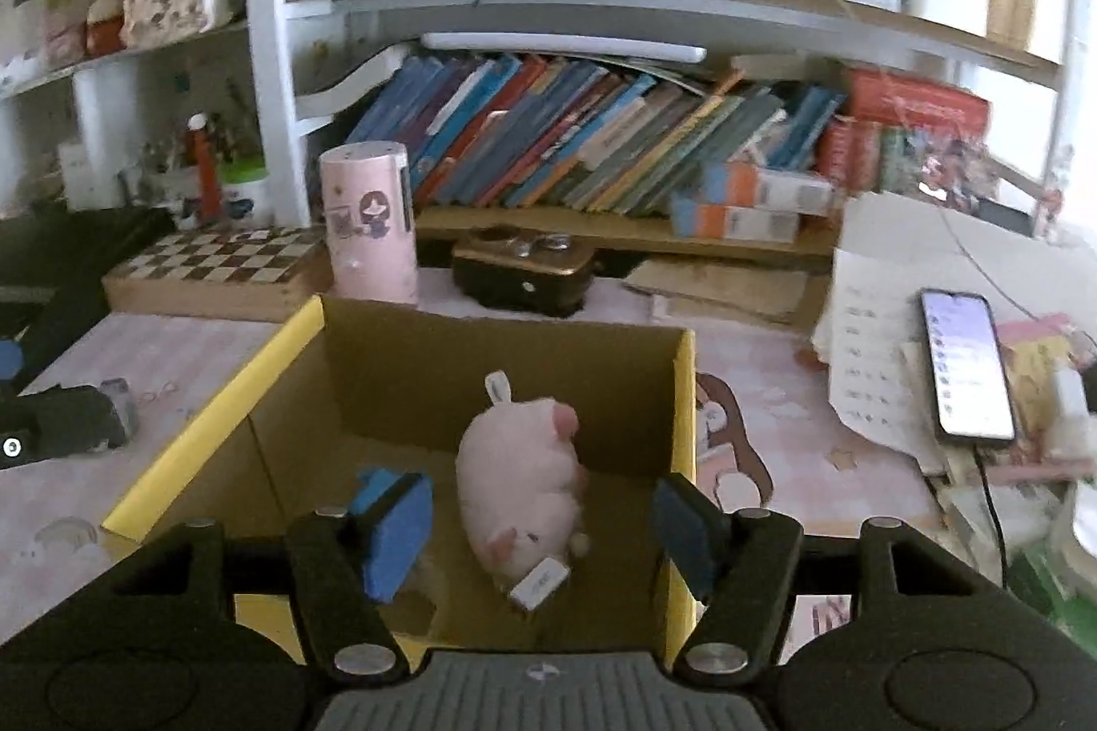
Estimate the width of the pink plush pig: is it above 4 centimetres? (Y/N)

Y

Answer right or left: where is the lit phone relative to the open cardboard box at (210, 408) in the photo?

right

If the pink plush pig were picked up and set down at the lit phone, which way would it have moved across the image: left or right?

right

